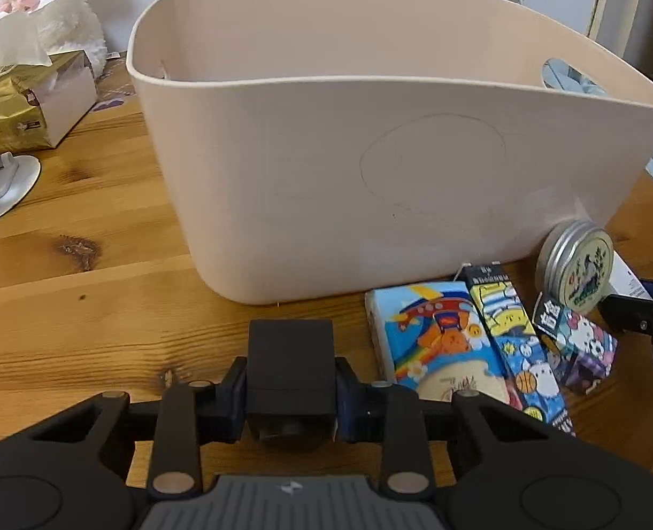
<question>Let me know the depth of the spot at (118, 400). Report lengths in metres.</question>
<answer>The estimated depth of the spot at (118, 400) from the camera is 0.085 metres.</answer>
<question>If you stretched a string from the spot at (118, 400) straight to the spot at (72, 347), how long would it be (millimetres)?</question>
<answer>The real-world distance between the spot at (118, 400) and the spot at (72, 347) is approximately 114 millimetres.</answer>
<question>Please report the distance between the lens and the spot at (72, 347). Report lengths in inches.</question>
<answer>Measured from the camera, the spot at (72, 347) is 6.7 inches away.</answer>
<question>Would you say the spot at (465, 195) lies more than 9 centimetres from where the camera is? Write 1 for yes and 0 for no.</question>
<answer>1</answer>
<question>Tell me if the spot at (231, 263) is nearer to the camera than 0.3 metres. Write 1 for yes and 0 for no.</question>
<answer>1</answer>
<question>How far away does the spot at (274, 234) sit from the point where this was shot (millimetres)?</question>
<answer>The depth of the spot at (274, 234) is 148 millimetres.</answer>
